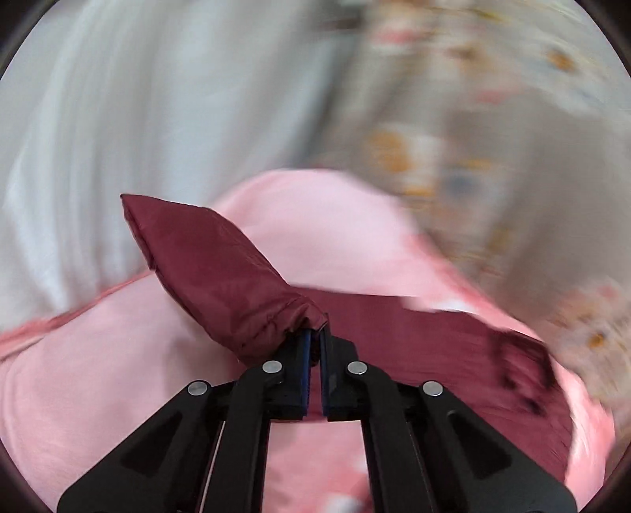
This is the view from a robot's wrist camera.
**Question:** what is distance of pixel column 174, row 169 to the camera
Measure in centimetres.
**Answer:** The depth is 25.8cm.

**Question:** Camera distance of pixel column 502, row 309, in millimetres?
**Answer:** It's 448mm away.

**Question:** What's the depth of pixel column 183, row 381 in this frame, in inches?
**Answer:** Estimated at 7.7in.

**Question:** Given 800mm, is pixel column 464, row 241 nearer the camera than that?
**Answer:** Yes.

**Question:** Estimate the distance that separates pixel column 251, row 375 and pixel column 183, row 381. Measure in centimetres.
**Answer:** About 18.8cm.

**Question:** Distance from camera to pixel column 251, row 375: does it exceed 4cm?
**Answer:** Yes.

